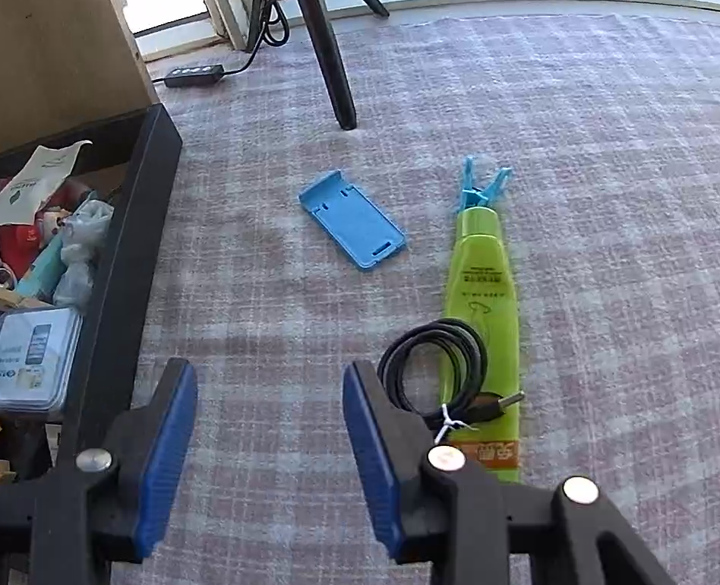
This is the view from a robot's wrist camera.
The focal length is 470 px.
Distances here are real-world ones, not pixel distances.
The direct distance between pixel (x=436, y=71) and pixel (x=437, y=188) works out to 13.8 cm.
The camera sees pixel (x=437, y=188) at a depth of 31.3 cm.
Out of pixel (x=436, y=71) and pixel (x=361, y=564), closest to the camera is pixel (x=361, y=564).
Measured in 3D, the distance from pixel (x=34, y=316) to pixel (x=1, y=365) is 3.9 cm.
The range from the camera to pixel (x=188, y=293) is 29.3 cm.
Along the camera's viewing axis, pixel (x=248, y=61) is 41.7 cm out.
